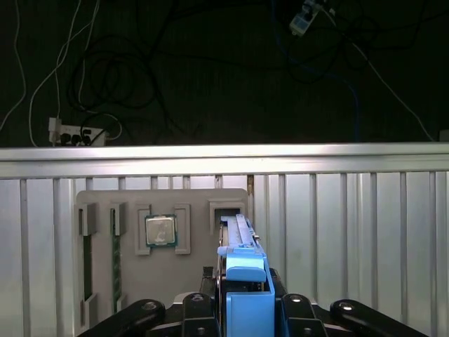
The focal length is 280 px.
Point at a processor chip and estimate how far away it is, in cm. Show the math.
Pixel: (160, 230)
Edge pixels: (145, 231), (176, 229)
Size in pixels = sqrt((176 - 145)^2 + (231 - 229)^2) = 31 px
Real size: about 3.6 cm
Depth = focal length * real size / size in pixels = 280 * 3.6 / 31 = 32.5 cm
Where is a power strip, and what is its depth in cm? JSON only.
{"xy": [78, 134], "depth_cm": 114.5}
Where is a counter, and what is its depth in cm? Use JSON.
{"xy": [351, 232], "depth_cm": 35.6}
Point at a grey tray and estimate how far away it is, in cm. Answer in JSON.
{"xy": [162, 277], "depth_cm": 33.8}
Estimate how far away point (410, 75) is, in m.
1.223
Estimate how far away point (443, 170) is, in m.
0.360
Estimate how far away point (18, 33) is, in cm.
116.5
